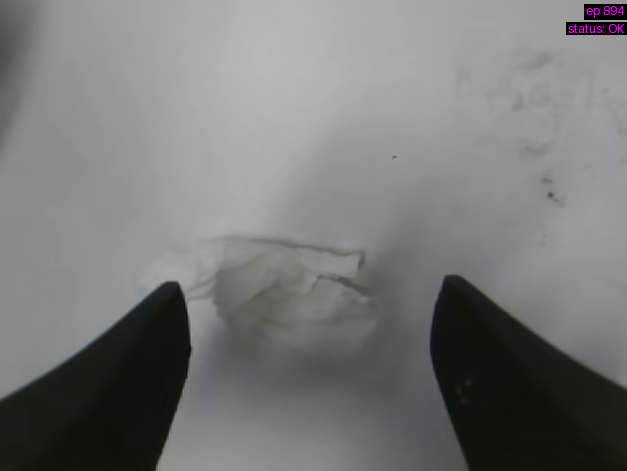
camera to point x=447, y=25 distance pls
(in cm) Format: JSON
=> {"result_cm": 14.3}
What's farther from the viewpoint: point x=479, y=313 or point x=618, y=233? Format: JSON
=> {"result": "point x=618, y=233"}
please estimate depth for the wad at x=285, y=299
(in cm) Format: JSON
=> {"result_cm": 15.4}
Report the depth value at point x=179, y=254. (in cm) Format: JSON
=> {"result_cm": 15.6}
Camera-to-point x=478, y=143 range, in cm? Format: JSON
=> {"result_cm": 14.8}
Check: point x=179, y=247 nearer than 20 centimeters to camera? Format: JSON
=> {"result": true}
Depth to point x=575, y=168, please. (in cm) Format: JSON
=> {"result_cm": 14.7}
